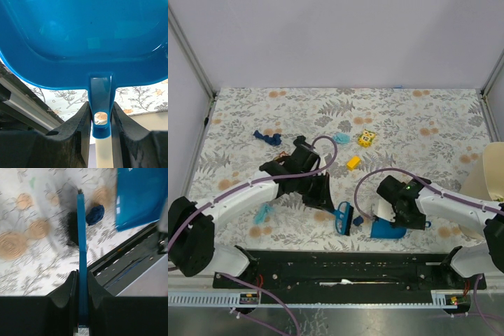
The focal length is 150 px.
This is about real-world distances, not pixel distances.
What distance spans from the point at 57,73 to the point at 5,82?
10.0 cm

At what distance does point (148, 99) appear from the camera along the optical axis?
0.722 ft

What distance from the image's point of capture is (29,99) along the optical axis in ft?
0.738

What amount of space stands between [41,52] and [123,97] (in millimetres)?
133

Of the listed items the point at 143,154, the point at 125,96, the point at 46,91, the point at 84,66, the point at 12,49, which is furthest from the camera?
the point at 125,96

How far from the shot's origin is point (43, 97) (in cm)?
19.4

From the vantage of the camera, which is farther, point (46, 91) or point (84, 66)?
point (46, 91)

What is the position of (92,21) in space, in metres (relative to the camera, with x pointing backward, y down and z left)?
(-0.104, -0.042, -0.006)

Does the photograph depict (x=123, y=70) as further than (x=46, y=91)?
No

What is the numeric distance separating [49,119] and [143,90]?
0.553ft

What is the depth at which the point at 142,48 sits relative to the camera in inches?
4.40

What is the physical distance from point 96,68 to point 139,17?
0.151ft

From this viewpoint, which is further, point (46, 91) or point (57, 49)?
point (46, 91)

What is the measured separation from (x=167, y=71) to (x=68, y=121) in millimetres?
72

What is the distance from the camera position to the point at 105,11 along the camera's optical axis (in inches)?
3.90

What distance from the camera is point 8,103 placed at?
201 mm

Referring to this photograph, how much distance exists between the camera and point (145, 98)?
0.216m

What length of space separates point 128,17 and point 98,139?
23.1 cm

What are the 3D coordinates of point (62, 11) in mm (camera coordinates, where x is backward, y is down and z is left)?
(-100, -47, 14)

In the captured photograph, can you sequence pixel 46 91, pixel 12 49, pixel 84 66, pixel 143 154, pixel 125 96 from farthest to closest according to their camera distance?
pixel 125 96 > pixel 46 91 > pixel 84 66 > pixel 12 49 > pixel 143 154

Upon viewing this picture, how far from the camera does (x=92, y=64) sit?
0.118 metres

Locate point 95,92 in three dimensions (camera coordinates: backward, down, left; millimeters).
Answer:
(-110, 6, -8)

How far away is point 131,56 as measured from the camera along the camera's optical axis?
11.6 cm
